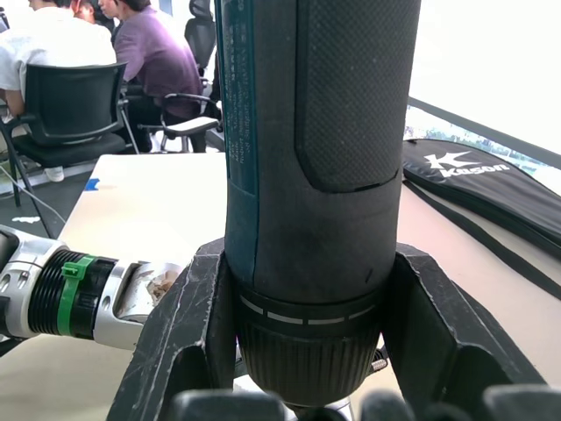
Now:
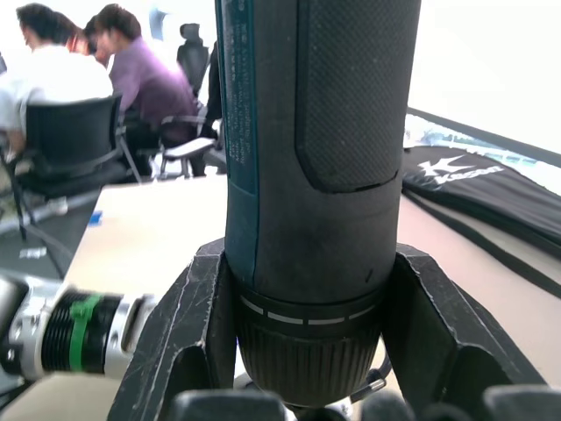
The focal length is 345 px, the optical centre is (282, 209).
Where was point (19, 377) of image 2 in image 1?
[4, 333]
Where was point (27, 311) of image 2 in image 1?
[16, 266]
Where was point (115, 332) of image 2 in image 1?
[107, 295]
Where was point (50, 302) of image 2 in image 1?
[41, 258]
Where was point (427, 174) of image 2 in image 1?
[432, 166]
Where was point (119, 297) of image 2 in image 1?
[113, 261]
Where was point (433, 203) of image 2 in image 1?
[437, 197]
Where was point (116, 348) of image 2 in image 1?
[107, 311]
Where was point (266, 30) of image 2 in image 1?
on the gripper
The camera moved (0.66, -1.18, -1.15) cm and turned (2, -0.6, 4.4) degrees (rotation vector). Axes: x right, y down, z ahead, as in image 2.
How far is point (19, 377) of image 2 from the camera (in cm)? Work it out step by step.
Same point in image 1: (4, 333)
Lens distortion: small
Without the rotation = (4, 333) rotated by (-2, 0.6, -4.4) degrees = (17, 367)
Disparity in y = 367 − 377 = -10 px
Pixels from centre = 367 − 209 = 158 px
Depth = (focal length × move down − pixels from centre × move ahead) / disparity = (345 × (-1.18) − 158 × (-1.15)) / (-10) = (-407.1 − (-181.7)) / (-10) = -225.4 / (-10) = 22.5 cm
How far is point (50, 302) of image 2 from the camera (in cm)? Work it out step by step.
Same point in image 1: (41, 258)
Lens distortion: small
Without the rotation = (41, 258) rotated by (-2, 0.6, -4.4) degrees = (50, 288)
Disparity in y = 288 − 302 = -14 px
Pixels from centre = 288 − 209 = 79 px
Depth = (focal length × move down − pixels from centre × move ahead) / disparity = (345 × (-1.18) − 79 × (-1.15)) / (-14) = (-407.1 − (-90.85)) / (-14) = -316.25 / (-14) = 22.6 cm
